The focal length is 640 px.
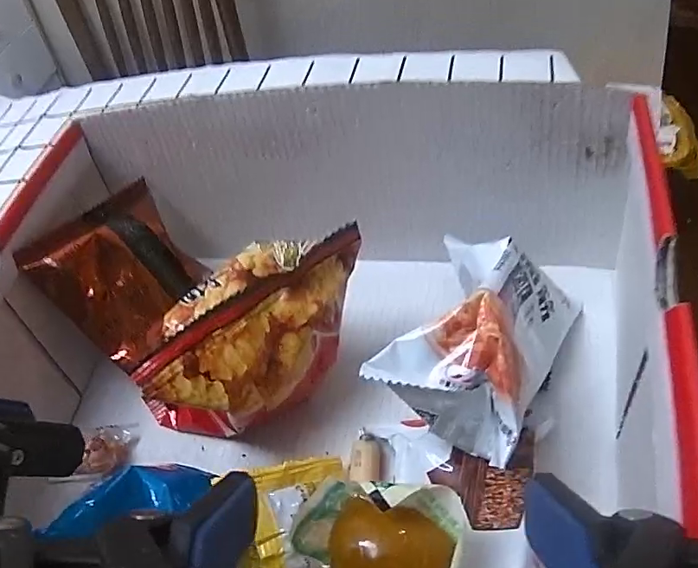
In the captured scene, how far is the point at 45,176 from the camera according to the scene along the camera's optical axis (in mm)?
285

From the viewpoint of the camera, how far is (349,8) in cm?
113.6

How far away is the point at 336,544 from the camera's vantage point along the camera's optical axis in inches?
7.39

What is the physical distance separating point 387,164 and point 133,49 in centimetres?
112.6

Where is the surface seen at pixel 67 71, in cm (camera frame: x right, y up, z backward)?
(-63.6, 48.4, -129.8)

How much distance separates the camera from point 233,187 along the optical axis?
322 millimetres

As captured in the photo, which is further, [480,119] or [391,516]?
[480,119]

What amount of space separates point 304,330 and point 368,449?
2.22 inches

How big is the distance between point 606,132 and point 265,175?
0.527 ft

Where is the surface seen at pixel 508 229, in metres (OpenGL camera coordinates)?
(0.076, 0.027, -0.304)

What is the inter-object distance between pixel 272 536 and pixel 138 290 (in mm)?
129

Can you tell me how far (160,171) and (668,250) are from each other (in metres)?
0.245

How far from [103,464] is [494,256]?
0.201m

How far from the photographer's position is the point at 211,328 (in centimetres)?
23.2

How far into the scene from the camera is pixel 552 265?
31.3 cm

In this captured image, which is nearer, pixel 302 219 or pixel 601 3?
pixel 302 219

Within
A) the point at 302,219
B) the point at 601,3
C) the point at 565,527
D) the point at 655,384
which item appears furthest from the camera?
the point at 601,3

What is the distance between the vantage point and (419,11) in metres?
1.121

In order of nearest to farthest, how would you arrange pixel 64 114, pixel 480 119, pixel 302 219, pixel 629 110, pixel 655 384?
1. pixel 655 384
2. pixel 629 110
3. pixel 480 119
4. pixel 302 219
5. pixel 64 114

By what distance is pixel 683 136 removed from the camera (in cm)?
102.8

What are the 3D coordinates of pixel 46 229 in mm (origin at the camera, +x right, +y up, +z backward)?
(-146, 28, -286)

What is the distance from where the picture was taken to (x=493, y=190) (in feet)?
0.951

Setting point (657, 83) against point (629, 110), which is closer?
point (629, 110)
